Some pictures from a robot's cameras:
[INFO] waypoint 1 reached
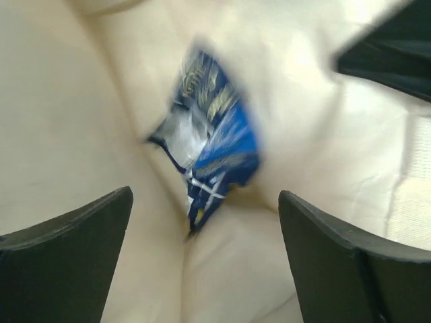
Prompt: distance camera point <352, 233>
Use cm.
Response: 8.5

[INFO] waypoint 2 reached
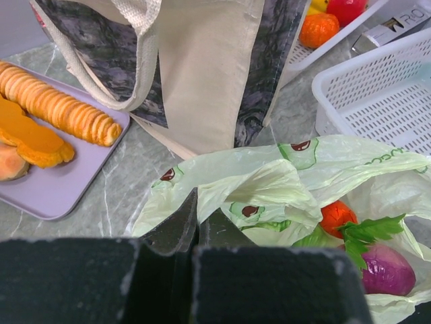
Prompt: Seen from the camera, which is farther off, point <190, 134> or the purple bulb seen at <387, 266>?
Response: point <190, 134>

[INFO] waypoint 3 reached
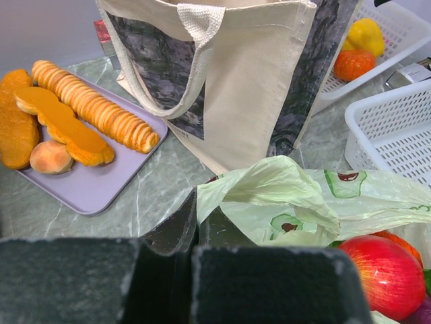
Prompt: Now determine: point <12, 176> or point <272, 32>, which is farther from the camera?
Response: point <12, 176>

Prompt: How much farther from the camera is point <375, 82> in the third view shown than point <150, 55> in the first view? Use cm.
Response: 20.3

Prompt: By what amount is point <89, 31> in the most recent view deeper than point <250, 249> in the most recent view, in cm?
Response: 51.5

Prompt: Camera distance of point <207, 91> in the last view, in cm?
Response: 31.6

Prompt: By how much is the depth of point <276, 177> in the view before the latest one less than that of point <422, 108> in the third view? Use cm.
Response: 34.6

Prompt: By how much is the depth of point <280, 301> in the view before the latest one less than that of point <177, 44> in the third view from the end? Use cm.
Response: 34.0

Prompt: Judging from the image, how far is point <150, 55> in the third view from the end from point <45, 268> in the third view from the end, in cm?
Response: 36.1

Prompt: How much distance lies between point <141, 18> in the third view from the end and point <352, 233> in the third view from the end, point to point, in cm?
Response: 40.9

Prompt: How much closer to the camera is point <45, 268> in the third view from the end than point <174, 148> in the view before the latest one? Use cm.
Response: 36.3

